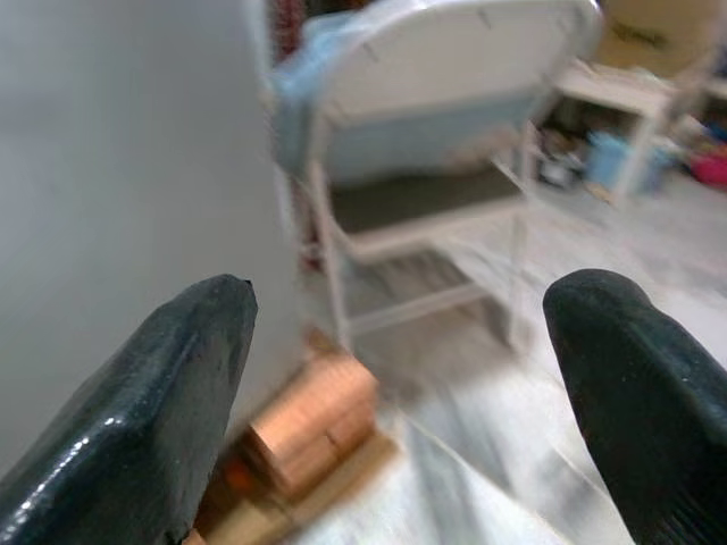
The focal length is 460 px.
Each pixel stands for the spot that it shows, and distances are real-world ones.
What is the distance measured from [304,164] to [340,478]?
1.714ft

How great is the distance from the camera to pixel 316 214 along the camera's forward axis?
745mm

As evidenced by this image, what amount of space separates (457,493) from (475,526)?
5.8 cm

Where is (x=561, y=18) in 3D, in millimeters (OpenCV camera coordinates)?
(261, -327, 608)

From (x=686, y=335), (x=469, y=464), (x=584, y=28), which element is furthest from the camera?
(x=469, y=464)

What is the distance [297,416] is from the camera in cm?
71.6

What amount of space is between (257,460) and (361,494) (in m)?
0.192

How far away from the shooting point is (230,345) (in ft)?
0.287

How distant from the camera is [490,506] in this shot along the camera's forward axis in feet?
2.588

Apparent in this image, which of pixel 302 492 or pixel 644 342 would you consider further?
pixel 302 492

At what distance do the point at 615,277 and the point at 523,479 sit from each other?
856 millimetres

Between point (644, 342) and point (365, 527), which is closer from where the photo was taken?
point (644, 342)

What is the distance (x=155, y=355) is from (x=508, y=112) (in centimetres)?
83.0

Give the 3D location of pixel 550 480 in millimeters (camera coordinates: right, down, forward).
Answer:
(333, 382, 821)

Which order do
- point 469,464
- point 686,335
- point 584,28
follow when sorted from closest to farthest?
point 686,335 < point 584,28 < point 469,464

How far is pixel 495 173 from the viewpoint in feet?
2.890

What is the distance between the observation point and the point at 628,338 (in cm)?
7.2

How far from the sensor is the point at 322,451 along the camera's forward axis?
0.752m

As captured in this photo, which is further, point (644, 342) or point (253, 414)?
point (253, 414)

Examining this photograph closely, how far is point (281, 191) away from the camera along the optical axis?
55.9 cm

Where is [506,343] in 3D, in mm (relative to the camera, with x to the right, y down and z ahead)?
(326, 176, 1060)

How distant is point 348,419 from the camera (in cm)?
76.7

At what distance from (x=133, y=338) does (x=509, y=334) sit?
1.038m
